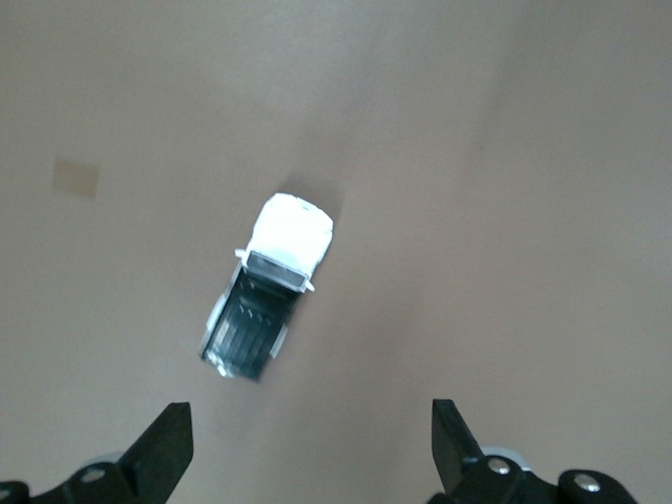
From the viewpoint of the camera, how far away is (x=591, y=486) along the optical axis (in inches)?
3.62

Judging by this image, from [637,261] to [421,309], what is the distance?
184mm

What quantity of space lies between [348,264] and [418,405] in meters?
0.14

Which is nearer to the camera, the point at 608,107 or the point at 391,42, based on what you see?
the point at 391,42

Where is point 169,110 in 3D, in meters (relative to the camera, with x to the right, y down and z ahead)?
(-0.117, -0.101, 0.279)

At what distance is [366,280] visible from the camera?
0.32m

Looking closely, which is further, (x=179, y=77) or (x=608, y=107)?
(x=608, y=107)

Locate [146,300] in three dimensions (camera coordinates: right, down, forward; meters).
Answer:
(-0.145, 0.033, 0.305)

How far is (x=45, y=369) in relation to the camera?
12.19 inches

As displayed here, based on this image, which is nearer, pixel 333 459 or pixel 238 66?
pixel 238 66

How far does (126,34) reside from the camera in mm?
267

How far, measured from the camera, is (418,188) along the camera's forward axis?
304 millimetres

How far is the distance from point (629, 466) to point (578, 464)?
50 millimetres

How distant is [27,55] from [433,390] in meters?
0.38

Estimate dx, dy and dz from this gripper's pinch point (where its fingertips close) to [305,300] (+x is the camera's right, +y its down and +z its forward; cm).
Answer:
(-1.6, -2.8, 15.1)

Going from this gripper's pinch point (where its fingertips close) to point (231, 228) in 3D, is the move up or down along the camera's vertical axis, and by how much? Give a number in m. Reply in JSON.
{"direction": "up", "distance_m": 0.083}

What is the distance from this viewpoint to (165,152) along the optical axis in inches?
11.20

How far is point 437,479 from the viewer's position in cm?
35.9

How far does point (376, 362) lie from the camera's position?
0.33 m

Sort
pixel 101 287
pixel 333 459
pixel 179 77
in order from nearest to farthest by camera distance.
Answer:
pixel 179 77
pixel 101 287
pixel 333 459

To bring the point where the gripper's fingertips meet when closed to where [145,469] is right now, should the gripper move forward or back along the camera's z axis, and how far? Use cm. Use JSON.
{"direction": "back", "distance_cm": 4.8}

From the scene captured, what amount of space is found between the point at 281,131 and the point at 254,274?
0.10 m

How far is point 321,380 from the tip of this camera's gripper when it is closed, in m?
0.17

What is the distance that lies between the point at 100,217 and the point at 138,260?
4.0 centimetres

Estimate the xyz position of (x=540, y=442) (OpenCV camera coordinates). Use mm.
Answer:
(179, 166, 360)

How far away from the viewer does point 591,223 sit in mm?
321

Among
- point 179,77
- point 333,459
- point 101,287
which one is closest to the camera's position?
point 179,77
